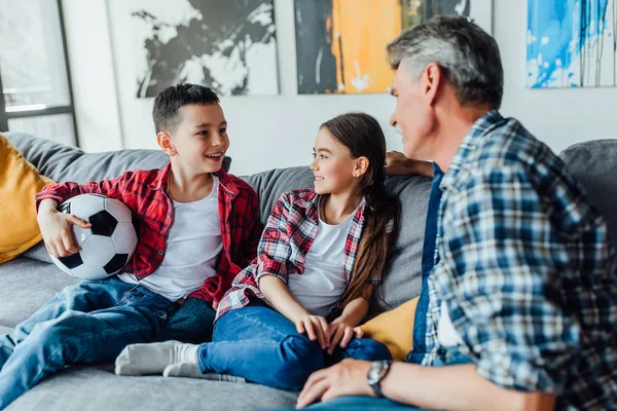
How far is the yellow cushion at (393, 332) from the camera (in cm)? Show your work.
Opposite edges: (402, 304), (401, 360)
Physical size ≈ 14.7 cm
Apparent size = sqrt((402 - 401)^2 + (360 - 304)^2) = 56 px
Focal length ≈ 570 px
Distance from the camera = focal length * physical size / apparent size = 570 * 14.7 / 56 = 149.6 cm
